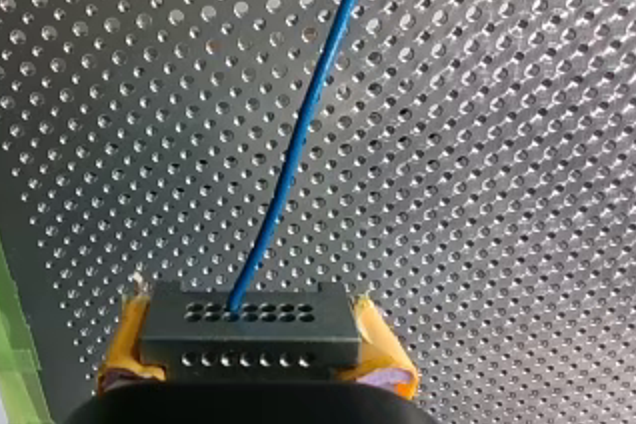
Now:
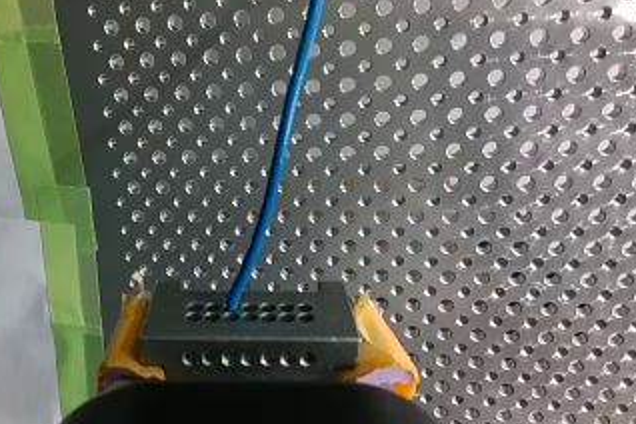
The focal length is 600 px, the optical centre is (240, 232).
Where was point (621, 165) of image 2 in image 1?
[454, 2]
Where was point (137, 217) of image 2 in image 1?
[7, 103]
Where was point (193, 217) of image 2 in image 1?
[65, 97]
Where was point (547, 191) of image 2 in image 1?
[393, 34]
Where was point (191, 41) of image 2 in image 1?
out of view
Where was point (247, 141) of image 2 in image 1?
[107, 11]
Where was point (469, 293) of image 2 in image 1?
[334, 140]
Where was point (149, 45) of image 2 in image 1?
out of view
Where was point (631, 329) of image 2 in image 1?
[471, 153]
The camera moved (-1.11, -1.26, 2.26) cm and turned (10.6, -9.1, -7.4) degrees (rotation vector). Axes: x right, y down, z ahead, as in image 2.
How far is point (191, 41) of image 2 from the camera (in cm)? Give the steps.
Match in image 1: out of view, so can't triangulate
Depth ≈ 35.9 cm
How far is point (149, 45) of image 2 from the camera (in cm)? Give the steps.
Match in image 1: out of view, so can't triangulate
Depth ≈ 36.3 cm
